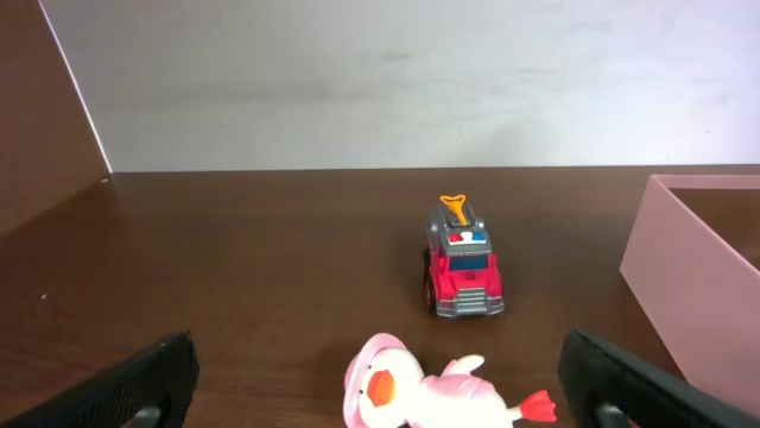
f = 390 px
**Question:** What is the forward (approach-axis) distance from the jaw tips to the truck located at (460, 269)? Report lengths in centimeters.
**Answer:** Roughly 20 centimeters.

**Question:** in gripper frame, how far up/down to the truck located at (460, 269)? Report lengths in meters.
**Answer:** 0.11 meters down.

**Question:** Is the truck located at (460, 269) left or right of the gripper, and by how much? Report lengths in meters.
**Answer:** 0.07 meters right.

